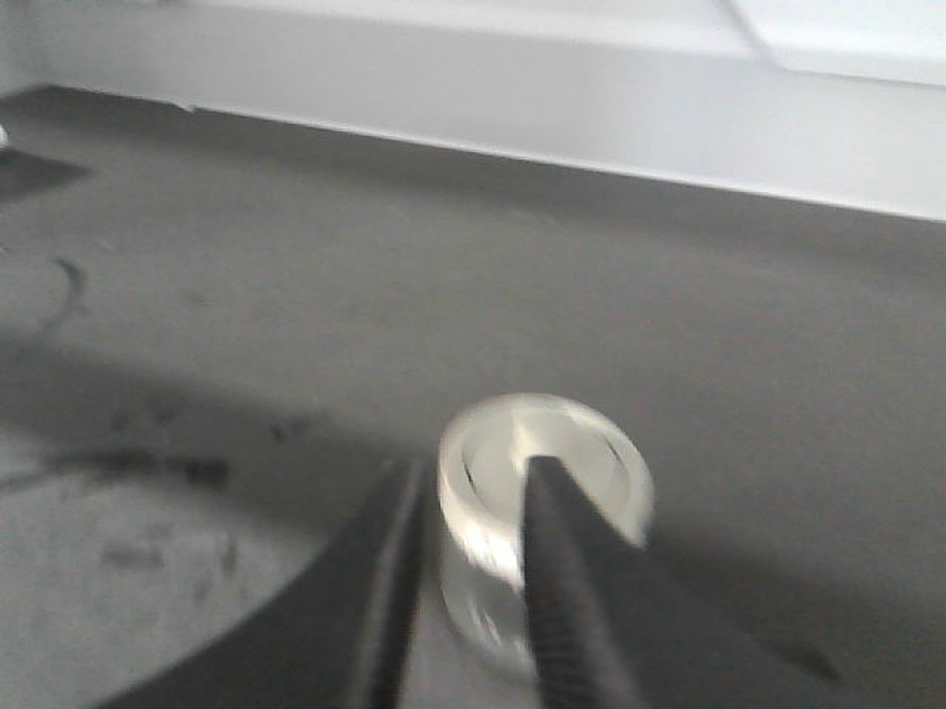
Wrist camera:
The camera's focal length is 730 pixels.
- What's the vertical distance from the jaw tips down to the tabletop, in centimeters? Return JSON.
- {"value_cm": 18.9}
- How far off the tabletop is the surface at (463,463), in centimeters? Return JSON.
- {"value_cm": 7.9}
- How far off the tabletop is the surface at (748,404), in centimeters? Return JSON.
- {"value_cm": 0.0}
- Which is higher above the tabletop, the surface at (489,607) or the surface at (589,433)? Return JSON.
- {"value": "surface at (589,433)"}
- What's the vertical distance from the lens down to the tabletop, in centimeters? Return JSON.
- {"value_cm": 27.9}
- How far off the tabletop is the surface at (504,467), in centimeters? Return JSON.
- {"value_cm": 8.1}
